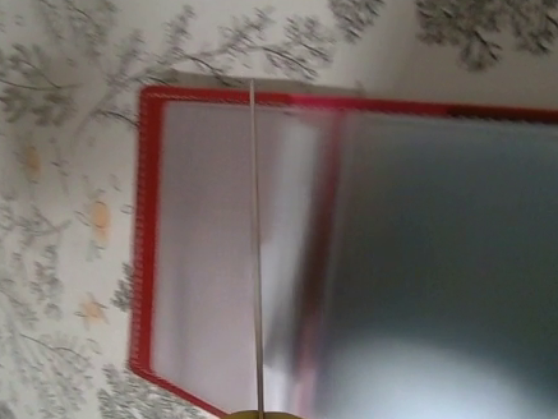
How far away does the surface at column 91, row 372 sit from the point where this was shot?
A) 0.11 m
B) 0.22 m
B
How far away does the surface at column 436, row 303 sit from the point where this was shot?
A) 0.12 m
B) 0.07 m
A
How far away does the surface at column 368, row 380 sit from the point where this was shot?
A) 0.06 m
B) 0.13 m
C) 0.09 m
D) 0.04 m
B
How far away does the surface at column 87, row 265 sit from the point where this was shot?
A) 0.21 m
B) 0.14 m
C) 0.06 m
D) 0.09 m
A
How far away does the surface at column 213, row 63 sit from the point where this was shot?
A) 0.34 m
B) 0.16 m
B
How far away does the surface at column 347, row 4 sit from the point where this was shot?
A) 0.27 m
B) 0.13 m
B
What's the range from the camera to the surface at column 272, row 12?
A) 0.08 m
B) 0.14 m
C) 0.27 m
B
